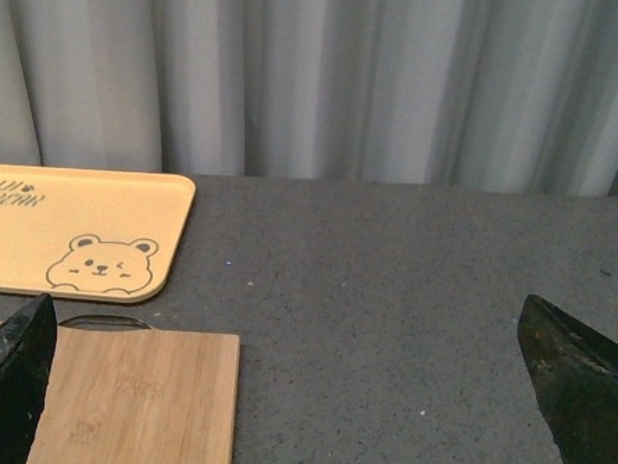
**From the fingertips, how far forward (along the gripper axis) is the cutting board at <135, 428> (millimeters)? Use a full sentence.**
Looking down the gripper's axis, the fingertips are behind the cutting board at <135, 428> by 167 millimeters.

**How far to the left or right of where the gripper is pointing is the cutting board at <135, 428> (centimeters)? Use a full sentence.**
The off-center distance of the cutting board at <135, 428> from the gripper centerline is 7.3 centimeters to the left.

